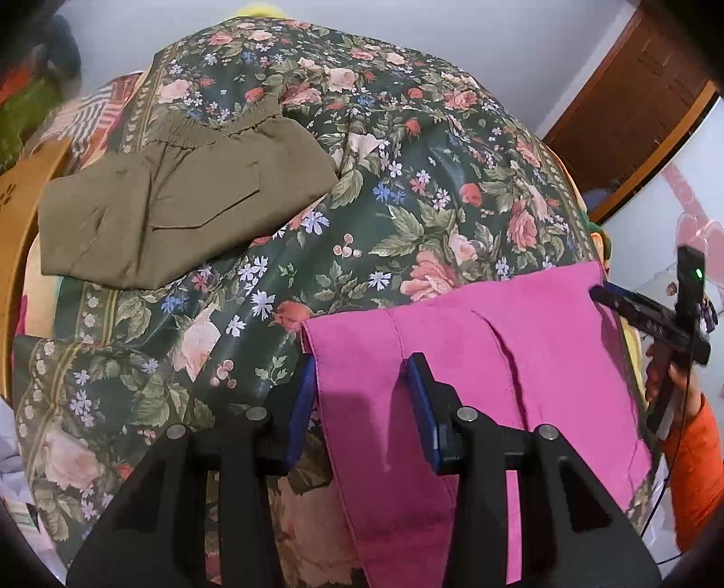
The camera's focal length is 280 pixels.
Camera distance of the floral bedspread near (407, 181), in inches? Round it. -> About 8 in
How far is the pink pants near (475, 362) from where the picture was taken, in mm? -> About 128 mm
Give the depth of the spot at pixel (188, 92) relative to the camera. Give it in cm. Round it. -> About 25 cm
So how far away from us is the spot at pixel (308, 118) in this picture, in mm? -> About 270 mm
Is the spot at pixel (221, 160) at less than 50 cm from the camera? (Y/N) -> Y
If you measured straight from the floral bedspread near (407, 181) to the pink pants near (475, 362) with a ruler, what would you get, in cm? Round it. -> About 15 cm
